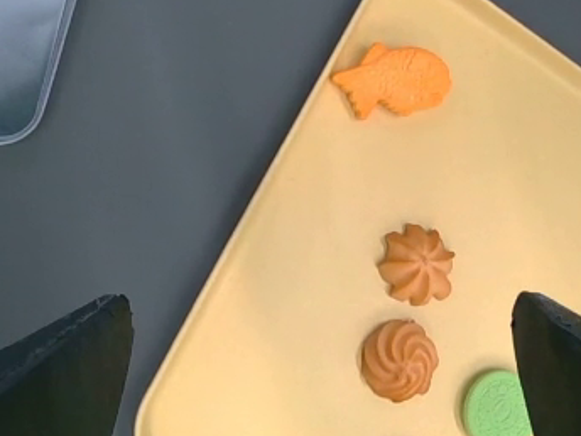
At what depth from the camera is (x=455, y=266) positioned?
360 millimetres

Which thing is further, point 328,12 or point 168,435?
point 328,12

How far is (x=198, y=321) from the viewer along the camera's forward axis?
32.2 cm

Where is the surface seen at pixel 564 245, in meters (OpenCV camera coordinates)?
(0.161, 0.016, 0.379)

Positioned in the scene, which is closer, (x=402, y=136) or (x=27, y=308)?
(x=27, y=308)

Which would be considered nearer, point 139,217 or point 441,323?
point 139,217

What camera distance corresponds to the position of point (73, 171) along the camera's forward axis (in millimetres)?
315

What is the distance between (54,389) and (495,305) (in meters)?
0.30

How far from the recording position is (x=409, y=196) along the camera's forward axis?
35.6 cm

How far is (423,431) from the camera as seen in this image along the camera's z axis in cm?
34.8

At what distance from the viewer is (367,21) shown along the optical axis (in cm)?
35.7

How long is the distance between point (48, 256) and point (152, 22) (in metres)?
0.12

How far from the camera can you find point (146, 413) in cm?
31.0

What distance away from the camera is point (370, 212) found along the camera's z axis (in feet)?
1.15

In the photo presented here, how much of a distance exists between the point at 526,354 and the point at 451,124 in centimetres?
24.7

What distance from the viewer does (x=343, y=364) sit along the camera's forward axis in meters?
0.34

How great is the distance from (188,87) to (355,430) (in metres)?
0.19

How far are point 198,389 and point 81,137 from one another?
0.13 meters

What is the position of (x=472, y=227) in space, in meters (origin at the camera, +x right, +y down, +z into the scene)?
(0.101, 0.005, 0.364)

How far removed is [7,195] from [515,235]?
0.27 m

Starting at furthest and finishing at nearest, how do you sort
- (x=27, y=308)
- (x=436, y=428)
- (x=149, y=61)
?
1. (x=436, y=428)
2. (x=149, y=61)
3. (x=27, y=308)

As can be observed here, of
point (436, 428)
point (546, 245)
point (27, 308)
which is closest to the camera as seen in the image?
point (27, 308)

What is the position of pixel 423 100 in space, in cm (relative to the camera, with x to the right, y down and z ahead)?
(7.1, -6.2, 34.9)
